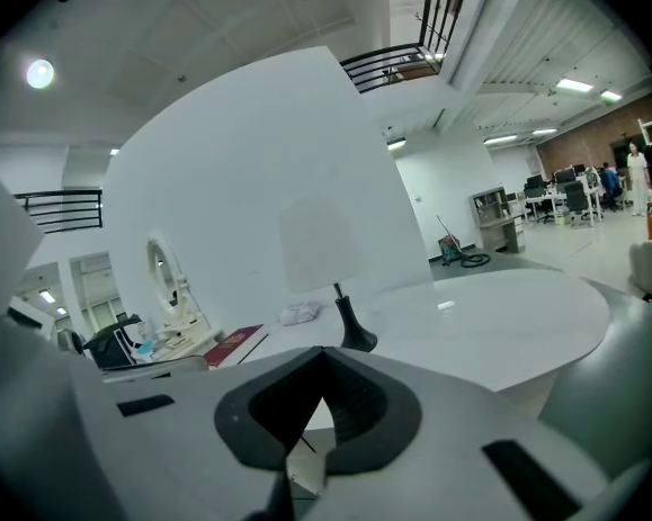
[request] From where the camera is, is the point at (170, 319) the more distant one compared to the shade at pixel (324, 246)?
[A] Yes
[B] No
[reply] [A] Yes
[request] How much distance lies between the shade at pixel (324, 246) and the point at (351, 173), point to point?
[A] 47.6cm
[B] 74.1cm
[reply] [A] 47.6cm
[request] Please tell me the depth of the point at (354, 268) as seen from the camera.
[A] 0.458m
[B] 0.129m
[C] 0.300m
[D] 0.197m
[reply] [C] 0.300m
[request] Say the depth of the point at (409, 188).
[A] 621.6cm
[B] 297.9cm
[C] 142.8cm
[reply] [B] 297.9cm
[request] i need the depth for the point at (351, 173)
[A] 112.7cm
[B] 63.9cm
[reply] [B] 63.9cm
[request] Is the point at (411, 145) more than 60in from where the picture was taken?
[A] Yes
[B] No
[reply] [A] Yes
